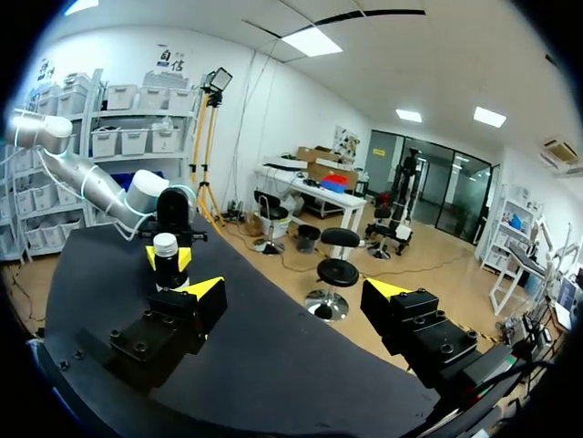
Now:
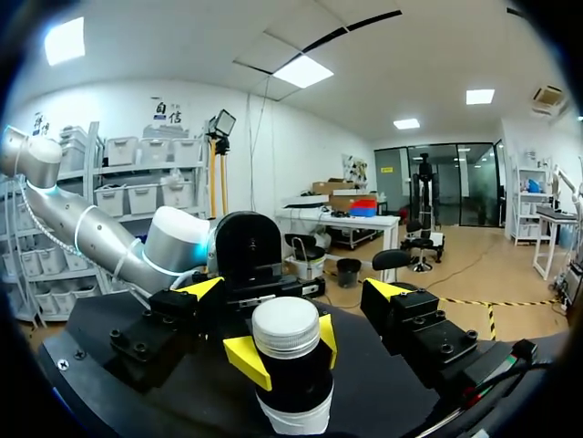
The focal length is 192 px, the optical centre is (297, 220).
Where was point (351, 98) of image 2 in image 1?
[357, 76]
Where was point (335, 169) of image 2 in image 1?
[325, 138]
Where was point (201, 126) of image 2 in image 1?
[199, 78]
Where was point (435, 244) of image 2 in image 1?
[399, 236]
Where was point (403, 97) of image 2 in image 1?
[410, 90]
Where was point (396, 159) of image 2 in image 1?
[391, 144]
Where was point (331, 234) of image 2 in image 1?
[304, 199]
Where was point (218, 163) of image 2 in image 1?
[208, 114]
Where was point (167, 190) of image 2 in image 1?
[156, 135]
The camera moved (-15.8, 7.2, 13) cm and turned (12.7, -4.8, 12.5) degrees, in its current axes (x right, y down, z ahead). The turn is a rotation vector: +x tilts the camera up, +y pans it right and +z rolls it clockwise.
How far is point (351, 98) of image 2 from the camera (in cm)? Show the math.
Same point in image 1: (357, 76)
Lens distortion: too large to triangulate
Depth by eye: about 251.4 cm
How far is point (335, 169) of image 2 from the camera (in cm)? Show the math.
Same point in image 1: (325, 138)
Lens distortion: too large to triangulate
Depth by eye: about 354.4 cm
